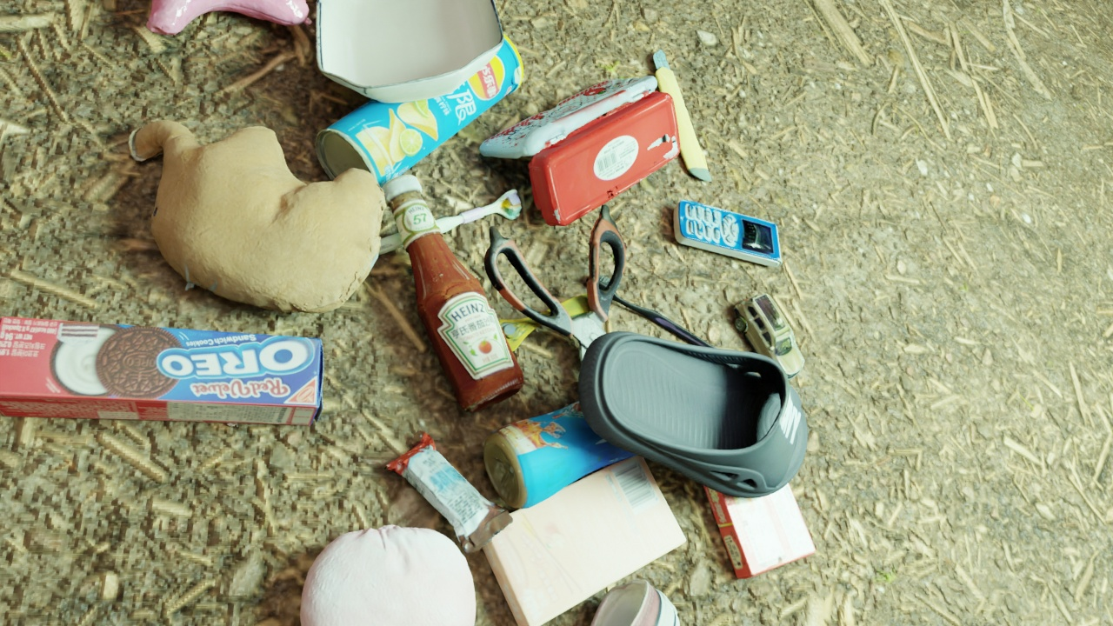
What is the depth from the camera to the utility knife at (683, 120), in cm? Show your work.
Opposite edges: (658, 50), (702, 180)
True size across the view ≈ 15.5 cm
Apparent size = √((702 - 658)² + (180 - 50)²) = 137 px
Focal length ≈ 800 px
Distance from the camera = focal length · true size / apparent size = 800 · 15.5 / 137 = 90.5 cm
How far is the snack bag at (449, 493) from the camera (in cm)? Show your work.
Opposite edges: (410, 448), (492, 537)
True size across the view ≈ 9.2 cm
Apparent size = √((492 - 410)² + (537 - 448)²) = 121 px
Distance from the camera = focal length · true size / apparent size = 800 · 9.2 / 121 = 60.8 cm
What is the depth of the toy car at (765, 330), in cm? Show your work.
Opposite edges: (743, 299), (799, 371)
True size across the view ≈ 9.1 cm
Apparent size = √((799 - 743)² + (371 - 299)²) = 91 px
Distance from the camera = focal length · true size / apparent size = 800 · 9.1 / 91 = 80.0 cm
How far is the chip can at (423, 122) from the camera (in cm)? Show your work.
Opposite edges: (324, 170), (522, 64)
True size across the view ≈ 20.7 cm
Apparent size = √((522 - 324)² + (170 - 64)²) = 225 px
Distance from the camera = focal length · true size / apparent size = 800 · 20.7 / 225 = 73.6 cm
